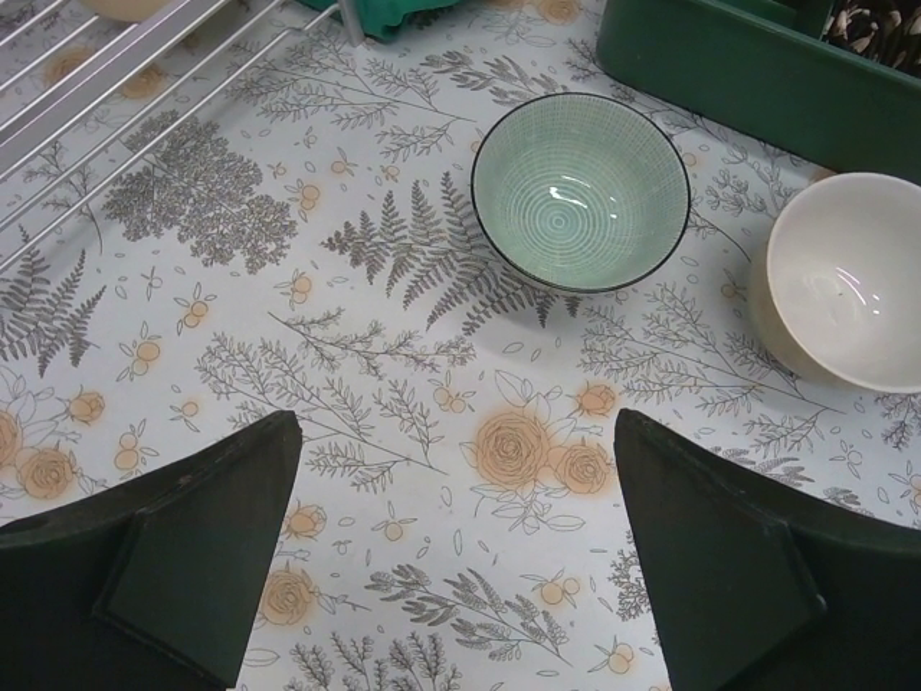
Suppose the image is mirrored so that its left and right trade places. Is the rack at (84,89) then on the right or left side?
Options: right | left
right
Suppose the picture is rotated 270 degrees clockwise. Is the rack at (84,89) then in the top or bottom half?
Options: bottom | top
bottom
